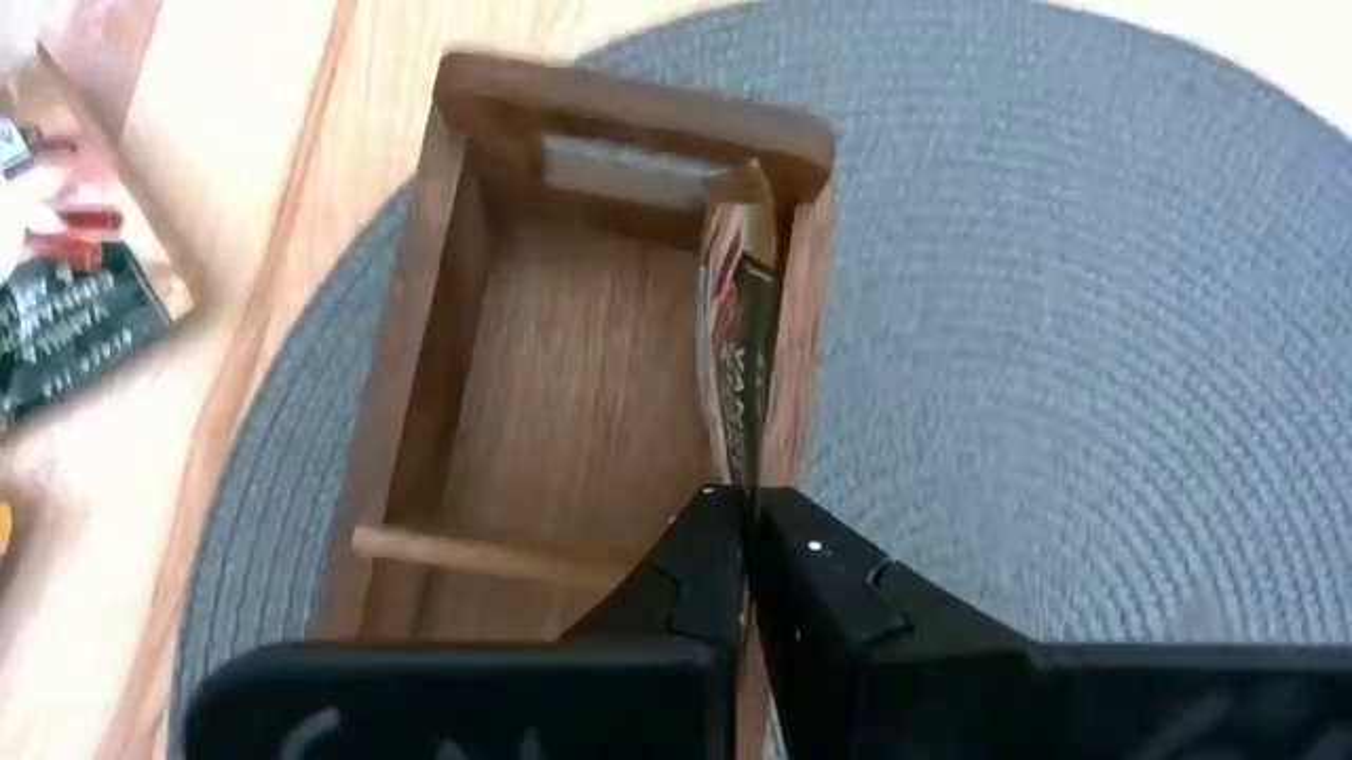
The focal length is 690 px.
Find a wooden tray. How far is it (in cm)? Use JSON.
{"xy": [533, 461], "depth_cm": 16.0}
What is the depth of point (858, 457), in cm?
17.4
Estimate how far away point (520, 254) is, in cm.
16.2
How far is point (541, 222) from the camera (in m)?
0.160
